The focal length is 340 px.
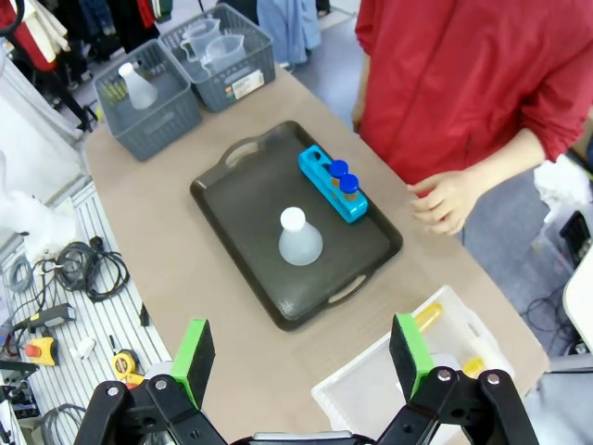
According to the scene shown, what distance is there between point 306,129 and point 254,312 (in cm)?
43.0

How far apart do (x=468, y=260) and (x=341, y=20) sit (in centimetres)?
235.3

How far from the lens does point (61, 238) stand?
33.06 inches

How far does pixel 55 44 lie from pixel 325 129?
5.356 feet

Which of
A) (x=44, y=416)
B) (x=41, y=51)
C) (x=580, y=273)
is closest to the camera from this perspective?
(x=580, y=273)

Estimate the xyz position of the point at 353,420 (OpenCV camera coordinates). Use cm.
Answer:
(10.0, 34.2, 53.2)

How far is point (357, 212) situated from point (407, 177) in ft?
0.62

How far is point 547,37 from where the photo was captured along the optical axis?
338mm

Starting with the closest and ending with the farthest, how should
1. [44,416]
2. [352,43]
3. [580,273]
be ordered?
[580,273], [44,416], [352,43]

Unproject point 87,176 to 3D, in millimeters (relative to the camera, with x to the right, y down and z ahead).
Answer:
(-1365, -341, 1886)

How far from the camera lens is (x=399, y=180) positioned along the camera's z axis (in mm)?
690

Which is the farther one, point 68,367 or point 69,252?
point 69,252

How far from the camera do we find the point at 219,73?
27.84 inches

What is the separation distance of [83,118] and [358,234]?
2.22m

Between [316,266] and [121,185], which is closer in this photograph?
[316,266]

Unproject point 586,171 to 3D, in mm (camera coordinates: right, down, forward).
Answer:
(1723, -344, 1449)

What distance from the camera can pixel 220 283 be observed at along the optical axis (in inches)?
25.71

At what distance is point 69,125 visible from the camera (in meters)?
1.95

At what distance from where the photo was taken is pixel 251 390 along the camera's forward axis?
56.9 cm

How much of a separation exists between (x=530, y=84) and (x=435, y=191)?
255mm

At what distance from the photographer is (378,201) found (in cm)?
67.9

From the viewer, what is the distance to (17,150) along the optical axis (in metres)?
1.41

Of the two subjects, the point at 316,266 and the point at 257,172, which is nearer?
the point at 316,266
